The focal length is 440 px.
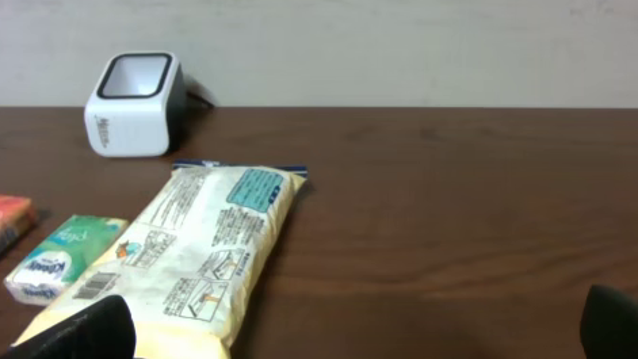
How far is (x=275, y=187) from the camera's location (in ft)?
1.227

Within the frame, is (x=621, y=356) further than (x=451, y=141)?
No

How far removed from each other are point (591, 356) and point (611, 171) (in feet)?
1.424

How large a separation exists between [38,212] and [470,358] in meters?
0.398

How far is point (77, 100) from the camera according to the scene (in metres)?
0.637

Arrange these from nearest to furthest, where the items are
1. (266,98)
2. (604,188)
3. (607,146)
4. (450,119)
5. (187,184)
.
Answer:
(187,184), (604,188), (607,146), (450,119), (266,98)

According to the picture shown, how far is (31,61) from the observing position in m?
0.612

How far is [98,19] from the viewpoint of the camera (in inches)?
22.58

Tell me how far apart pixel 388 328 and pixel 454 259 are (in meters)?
0.088

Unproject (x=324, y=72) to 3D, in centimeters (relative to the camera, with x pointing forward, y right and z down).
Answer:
(58.7, 0.8, -14.3)

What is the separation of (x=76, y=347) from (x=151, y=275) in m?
0.223

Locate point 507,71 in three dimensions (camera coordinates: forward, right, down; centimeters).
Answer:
(56.4, 25.0, -14.4)

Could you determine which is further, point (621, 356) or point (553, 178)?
point (553, 178)

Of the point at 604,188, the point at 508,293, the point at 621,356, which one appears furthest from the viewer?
the point at 604,188

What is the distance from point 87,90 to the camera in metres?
0.627

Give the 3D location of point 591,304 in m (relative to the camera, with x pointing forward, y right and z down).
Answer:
(0.089, 0.057, 0.026)

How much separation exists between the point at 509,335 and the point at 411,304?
6.7cm

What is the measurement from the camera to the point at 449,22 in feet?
1.764

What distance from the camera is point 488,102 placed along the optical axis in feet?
1.927

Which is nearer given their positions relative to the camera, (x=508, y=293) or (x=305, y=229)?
(x=508, y=293)

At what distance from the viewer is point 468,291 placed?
31.2cm

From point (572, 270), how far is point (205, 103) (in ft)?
1.623

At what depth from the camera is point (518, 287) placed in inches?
12.24
